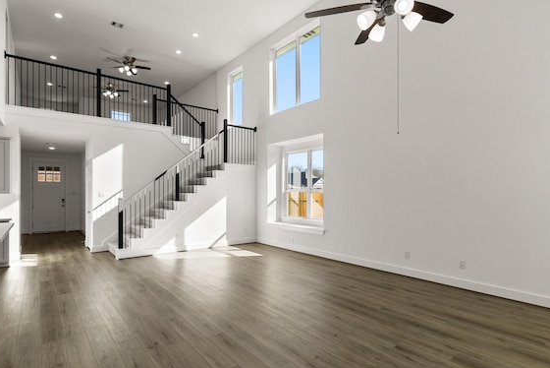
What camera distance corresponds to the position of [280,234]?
7190 mm

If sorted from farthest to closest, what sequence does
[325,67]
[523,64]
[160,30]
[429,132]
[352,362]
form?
[160,30] → [325,67] → [429,132] → [523,64] → [352,362]

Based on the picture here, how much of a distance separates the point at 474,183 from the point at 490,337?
199 cm

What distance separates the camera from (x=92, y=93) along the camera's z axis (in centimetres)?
1157

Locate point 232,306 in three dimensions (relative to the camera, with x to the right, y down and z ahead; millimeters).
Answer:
(-494, 1405, 3524)

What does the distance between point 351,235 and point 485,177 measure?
2.32 metres

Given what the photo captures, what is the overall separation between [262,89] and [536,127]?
5.67 meters

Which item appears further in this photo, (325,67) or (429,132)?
(325,67)

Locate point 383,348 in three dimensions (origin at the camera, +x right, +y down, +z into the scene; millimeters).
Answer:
(905, 1372, 2586)

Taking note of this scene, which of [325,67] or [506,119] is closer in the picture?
[506,119]

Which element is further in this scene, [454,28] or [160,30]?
[160,30]

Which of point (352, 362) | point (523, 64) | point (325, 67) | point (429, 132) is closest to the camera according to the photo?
point (352, 362)

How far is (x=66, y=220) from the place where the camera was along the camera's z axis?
33.8 feet

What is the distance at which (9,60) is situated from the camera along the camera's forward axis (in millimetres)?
6581

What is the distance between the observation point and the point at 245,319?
3164mm

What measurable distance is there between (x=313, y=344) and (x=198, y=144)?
727 centimetres

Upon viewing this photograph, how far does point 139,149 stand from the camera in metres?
7.49

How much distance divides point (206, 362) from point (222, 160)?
6.24 m

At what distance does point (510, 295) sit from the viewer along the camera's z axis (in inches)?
149

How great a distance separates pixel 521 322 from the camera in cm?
314

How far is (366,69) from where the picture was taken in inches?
209

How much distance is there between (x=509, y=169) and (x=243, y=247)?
529 centimetres

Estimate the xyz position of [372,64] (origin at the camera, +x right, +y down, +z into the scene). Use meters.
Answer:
(1.67, -2.05, 5.22)
